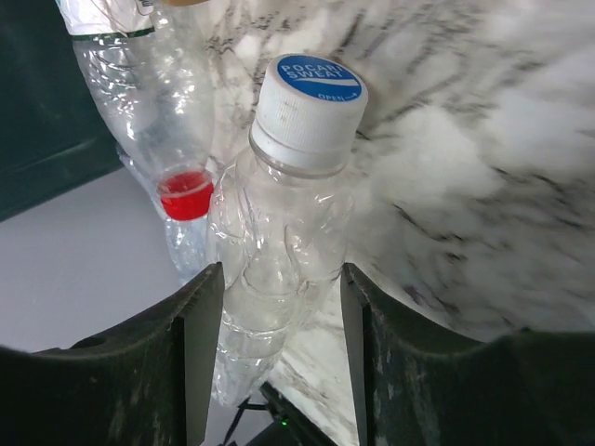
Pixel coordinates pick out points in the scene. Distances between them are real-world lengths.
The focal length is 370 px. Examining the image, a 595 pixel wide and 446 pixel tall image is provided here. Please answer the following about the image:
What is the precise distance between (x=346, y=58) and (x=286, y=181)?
43mm

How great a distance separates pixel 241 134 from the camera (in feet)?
0.643

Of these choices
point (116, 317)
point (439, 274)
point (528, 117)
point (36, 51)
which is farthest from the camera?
point (116, 317)

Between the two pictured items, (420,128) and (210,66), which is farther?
(210,66)

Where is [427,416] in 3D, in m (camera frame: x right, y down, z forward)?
(0.017, 0.026, 0.049)

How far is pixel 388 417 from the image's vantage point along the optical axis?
6.3 cm

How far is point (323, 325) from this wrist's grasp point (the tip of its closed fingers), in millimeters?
93

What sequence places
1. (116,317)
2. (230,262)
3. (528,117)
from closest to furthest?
(528,117) → (230,262) → (116,317)

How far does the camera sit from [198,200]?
0.686 feet

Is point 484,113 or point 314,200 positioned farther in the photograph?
point 314,200

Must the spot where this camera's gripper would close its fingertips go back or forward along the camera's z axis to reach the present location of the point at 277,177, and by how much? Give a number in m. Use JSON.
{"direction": "back", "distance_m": 0.027}

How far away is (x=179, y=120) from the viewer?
0.178 m

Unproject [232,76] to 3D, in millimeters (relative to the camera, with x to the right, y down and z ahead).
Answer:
(-32, -72, 175)

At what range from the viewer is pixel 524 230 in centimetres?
9.0

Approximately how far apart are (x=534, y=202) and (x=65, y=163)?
1.081ft

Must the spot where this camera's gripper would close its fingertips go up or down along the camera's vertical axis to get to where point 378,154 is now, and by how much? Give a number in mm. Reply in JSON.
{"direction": "up", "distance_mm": 43}

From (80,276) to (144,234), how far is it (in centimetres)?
11.3

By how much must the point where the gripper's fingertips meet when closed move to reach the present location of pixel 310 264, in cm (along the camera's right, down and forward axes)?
(1.0, -0.4, -0.5)

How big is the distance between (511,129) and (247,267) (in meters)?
0.100

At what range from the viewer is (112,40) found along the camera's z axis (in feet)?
0.469

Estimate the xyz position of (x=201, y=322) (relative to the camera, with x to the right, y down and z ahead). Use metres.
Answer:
(-0.025, 0.024, 0.091)

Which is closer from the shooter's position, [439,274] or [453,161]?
[453,161]

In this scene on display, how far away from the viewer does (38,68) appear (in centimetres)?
26.8

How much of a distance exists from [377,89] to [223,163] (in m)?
0.151

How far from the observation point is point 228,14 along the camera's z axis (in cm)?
15.3

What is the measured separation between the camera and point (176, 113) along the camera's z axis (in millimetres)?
175

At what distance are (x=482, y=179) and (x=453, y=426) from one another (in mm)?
69
